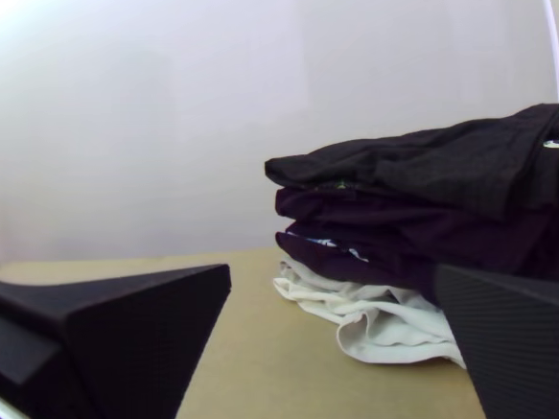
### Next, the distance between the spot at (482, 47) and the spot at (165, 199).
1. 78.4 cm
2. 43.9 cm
1. 78.4 cm

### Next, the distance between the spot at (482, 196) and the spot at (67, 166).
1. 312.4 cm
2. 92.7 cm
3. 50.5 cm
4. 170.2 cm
2. 92.7 cm

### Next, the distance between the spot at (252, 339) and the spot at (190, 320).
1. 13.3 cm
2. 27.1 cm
2. 27.1 cm

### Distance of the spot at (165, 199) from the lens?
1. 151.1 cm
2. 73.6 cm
2. 73.6 cm

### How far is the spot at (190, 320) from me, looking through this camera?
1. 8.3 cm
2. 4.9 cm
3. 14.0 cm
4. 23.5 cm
1. 8.3 cm

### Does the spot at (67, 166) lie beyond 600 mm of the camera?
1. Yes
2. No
1. Yes

